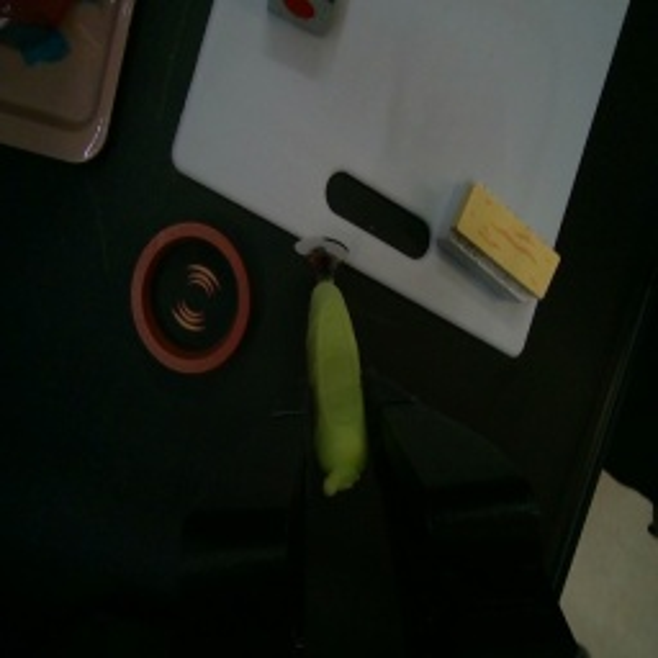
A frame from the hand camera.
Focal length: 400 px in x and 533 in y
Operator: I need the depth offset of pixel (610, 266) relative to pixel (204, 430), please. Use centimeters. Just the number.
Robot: 4.7
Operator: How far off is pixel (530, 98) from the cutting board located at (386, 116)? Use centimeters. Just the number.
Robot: 10.7
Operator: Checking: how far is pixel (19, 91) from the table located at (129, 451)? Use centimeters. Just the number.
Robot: 16.9
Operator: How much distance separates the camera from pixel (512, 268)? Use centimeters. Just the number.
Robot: 25.8
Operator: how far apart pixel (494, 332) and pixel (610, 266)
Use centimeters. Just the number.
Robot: 10.4
